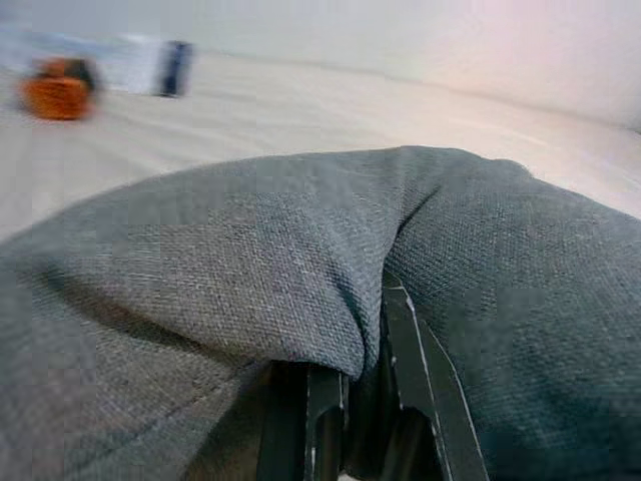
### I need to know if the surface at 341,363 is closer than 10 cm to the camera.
Yes.

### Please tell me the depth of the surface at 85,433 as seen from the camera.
Around 6.8 cm.

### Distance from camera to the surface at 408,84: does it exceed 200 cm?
No.

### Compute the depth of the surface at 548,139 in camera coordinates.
Around 87.4 cm.

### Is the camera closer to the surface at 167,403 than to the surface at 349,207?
Yes.

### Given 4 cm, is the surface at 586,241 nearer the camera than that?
No.

